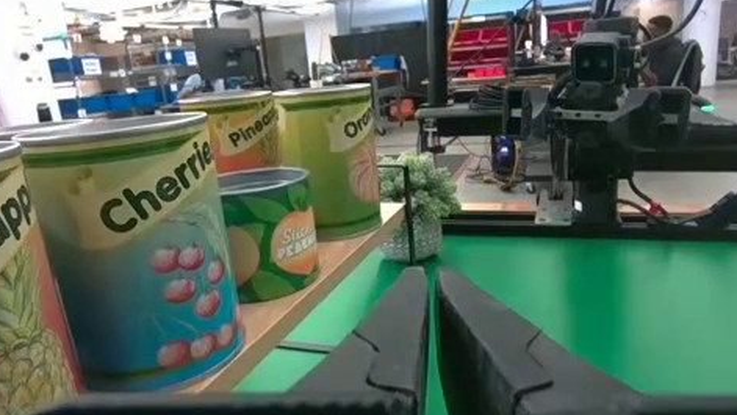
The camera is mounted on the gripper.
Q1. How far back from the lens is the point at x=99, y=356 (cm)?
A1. 19.3 cm

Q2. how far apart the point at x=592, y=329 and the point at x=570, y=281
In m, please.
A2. 0.109 m

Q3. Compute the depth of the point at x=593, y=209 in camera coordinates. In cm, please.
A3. 71.0 cm

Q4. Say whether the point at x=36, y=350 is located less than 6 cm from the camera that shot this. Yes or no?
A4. no

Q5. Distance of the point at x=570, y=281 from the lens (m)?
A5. 0.589 m

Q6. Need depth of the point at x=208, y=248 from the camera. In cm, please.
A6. 20.5 cm

